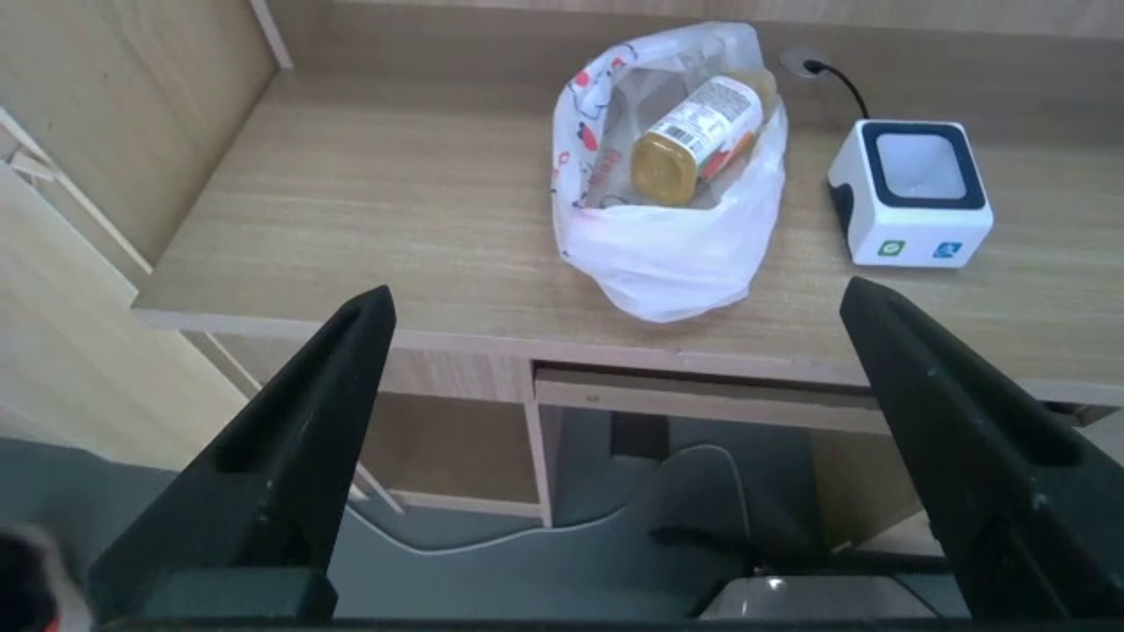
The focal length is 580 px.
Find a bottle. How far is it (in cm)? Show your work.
Position in the image: (705, 134)
Opposite edges: (680, 104), (728, 160)
Span in the image = √((728 − 680)² + (160 − 104)²) = 74 px
True span ≈ 6.6 cm
Depth = focal length × true span / span in the image = 580 × 6.6 / 74 = 51.7 cm
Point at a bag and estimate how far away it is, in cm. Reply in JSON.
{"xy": [673, 260], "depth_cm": 41.4}
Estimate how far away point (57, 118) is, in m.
0.423
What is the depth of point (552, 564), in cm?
103.4
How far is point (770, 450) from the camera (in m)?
1.147
